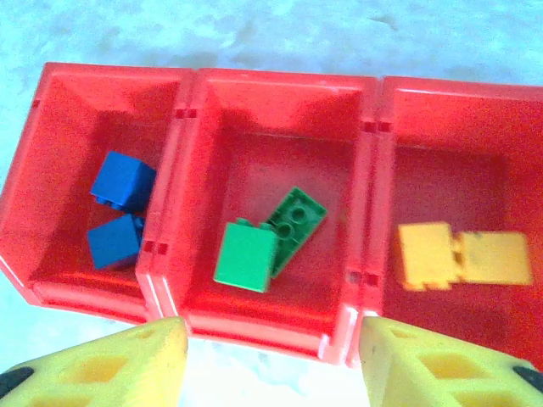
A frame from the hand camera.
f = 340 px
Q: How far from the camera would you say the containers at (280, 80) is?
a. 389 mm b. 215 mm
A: b
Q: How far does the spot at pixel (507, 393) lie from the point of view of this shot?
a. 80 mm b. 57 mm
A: b
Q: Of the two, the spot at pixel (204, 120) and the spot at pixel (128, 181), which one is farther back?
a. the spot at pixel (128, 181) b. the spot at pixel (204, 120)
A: a
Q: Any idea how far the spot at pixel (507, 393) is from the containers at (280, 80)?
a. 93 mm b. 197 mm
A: b
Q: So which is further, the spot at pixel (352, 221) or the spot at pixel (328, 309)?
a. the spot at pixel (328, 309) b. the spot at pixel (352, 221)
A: a
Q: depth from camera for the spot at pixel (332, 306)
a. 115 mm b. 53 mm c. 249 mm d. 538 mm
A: c
